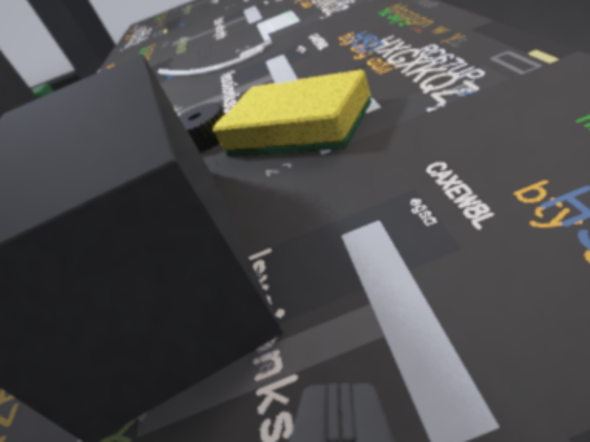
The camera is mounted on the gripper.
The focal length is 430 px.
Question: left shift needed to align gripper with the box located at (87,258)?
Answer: yes

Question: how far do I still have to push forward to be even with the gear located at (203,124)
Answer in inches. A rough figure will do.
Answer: 11 inches

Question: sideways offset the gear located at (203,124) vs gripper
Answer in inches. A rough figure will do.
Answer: left: 4 inches

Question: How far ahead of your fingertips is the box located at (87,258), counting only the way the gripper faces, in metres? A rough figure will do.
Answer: 0.04 metres

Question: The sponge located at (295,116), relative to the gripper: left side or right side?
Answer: left

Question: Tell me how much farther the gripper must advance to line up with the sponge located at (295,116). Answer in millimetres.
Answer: 220 millimetres

